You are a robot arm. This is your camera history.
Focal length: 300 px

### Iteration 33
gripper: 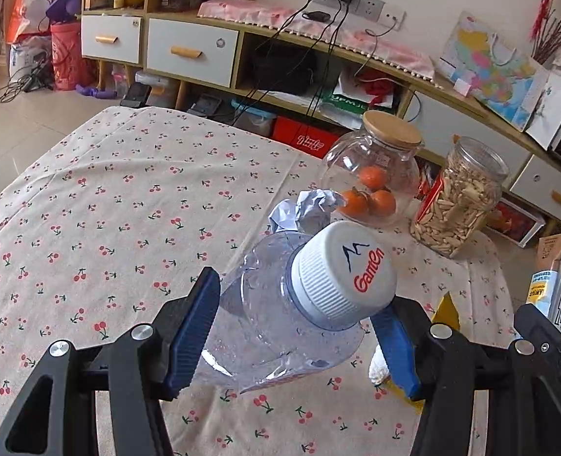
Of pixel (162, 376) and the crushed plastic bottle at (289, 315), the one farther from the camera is the crushed plastic bottle at (289, 315).
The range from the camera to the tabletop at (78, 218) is 30.6 cm.
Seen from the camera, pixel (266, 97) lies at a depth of 91.4 cm.

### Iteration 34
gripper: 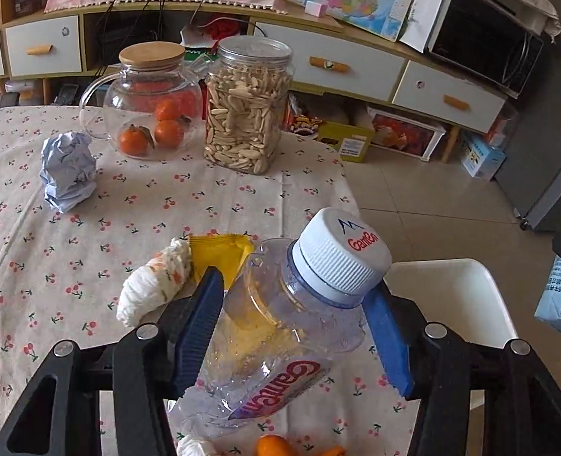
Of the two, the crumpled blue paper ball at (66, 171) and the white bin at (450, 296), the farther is the white bin.
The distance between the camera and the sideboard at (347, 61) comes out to 79.1 cm.
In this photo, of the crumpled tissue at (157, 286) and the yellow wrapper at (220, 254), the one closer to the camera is the crumpled tissue.
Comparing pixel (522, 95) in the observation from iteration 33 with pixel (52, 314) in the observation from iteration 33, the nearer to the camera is pixel (52, 314) in the observation from iteration 33.
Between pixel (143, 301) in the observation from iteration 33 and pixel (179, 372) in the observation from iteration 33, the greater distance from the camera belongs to pixel (143, 301) in the observation from iteration 33.
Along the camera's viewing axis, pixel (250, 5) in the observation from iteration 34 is 67.5 cm out.
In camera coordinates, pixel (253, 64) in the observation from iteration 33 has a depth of 88.0 cm.
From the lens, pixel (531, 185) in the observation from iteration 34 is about 90.0 cm away.
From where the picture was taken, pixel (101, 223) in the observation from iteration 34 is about 28.1 cm away.
